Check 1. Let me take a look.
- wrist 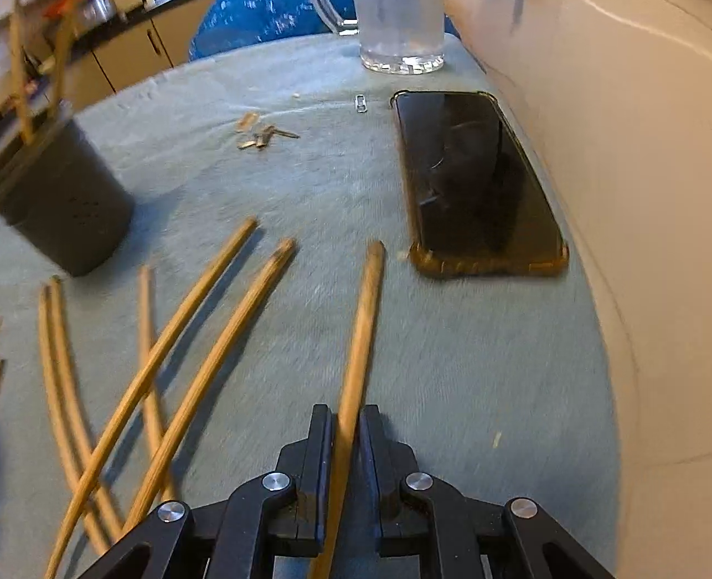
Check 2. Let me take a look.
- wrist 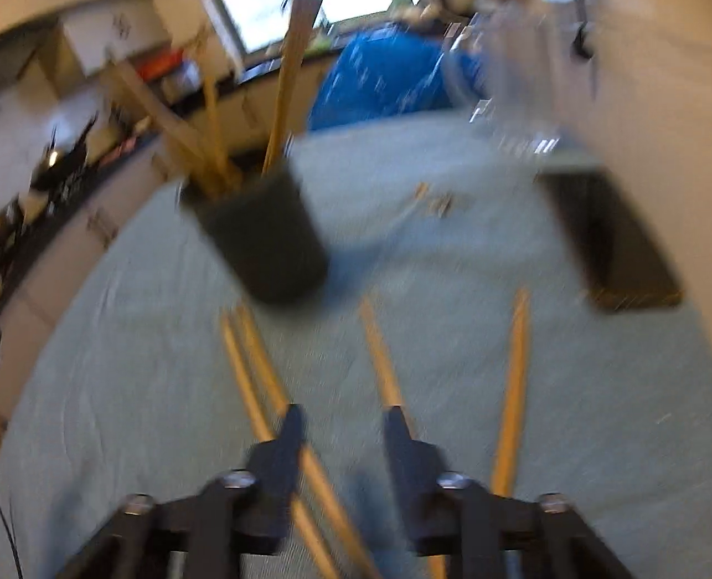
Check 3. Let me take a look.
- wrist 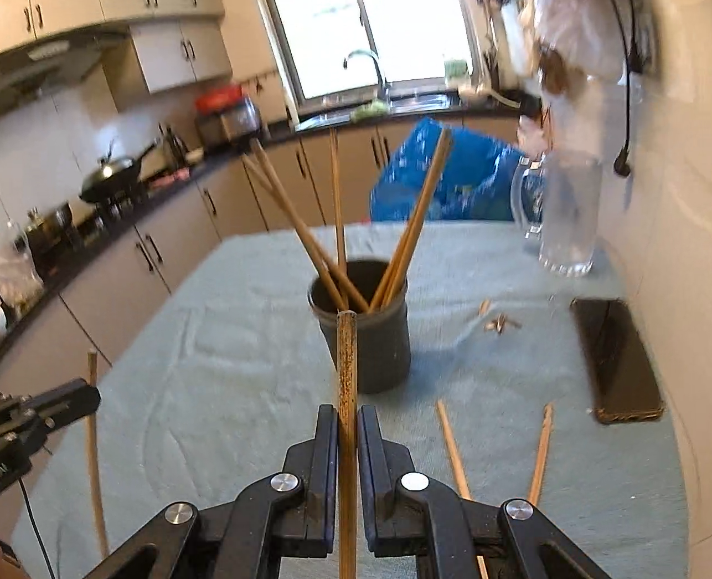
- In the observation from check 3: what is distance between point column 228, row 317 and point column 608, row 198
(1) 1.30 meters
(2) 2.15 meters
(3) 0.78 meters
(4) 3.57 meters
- (3) 0.78 meters
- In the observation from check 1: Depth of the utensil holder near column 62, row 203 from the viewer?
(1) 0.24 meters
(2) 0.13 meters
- (2) 0.13 meters
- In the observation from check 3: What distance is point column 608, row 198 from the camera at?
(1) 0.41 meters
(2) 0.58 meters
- (2) 0.58 meters
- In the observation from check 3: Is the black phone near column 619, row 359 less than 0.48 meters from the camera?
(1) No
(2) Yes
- (2) Yes
